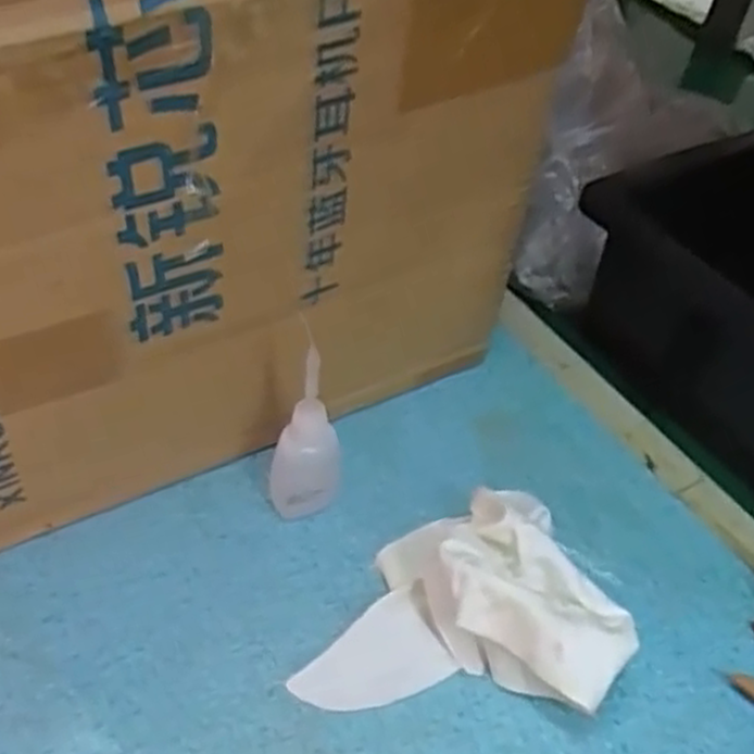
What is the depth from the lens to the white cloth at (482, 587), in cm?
38.0
